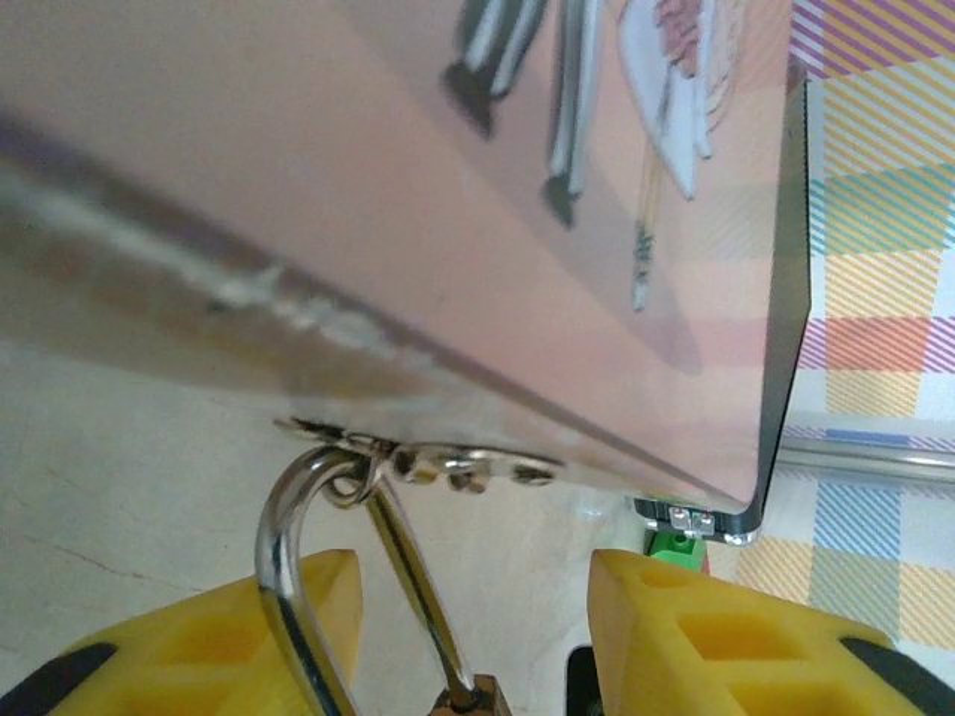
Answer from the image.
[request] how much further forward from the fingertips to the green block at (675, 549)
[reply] 19.8 centimetres
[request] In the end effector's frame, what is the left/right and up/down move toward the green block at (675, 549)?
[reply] 12.4 centimetres to the right / 18.5 centimetres down
